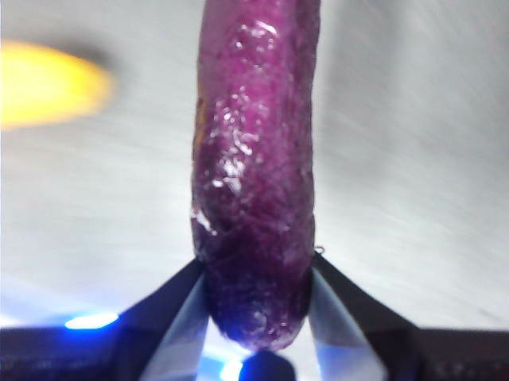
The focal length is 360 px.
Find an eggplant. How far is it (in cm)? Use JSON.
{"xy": [255, 175], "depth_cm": 9.5}
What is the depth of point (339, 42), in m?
0.199
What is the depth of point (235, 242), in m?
0.099
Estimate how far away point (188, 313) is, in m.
0.100
